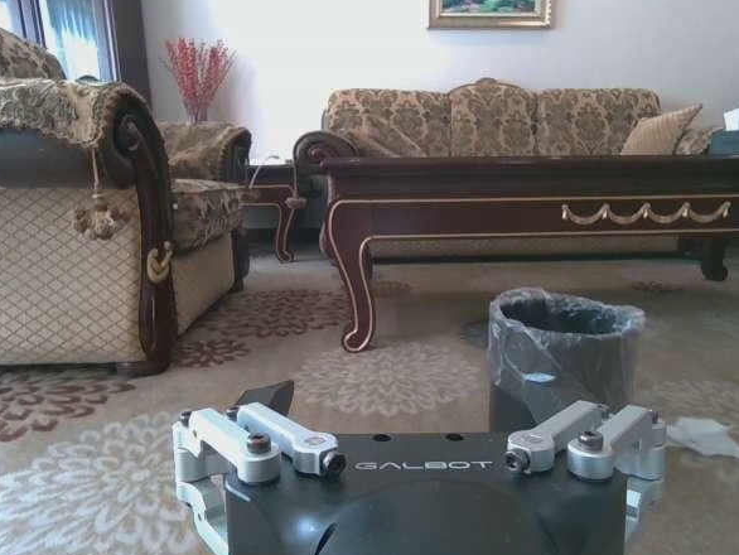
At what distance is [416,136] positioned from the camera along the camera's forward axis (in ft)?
9.628

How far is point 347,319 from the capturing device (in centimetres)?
162.8

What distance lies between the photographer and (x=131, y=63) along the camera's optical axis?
115.23 inches

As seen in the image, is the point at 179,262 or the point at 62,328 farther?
the point at 179,262

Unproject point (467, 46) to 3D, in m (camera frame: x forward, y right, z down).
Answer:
(3.147, 0.626, -1.481)

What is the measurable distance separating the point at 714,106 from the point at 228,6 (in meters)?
3.212

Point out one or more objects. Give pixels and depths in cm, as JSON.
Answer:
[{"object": "bin", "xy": [566, 352], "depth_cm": 67.0}, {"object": "wad", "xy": [709, 435], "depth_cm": 86.4}]

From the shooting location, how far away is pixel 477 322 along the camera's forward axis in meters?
1.581

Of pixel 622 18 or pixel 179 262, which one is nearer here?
pixel 179 262

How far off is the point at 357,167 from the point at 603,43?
278.9 cm

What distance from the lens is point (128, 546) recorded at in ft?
2.165

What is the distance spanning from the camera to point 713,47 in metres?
3.142

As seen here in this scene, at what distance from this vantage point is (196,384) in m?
1.163

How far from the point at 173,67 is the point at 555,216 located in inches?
110.44

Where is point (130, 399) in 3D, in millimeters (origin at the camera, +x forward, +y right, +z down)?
(1087, -519, 265)

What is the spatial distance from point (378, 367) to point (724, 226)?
992 millimetres

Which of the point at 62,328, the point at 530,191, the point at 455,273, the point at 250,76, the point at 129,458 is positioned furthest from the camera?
the point at 250,76

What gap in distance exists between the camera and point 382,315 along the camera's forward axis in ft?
5.465
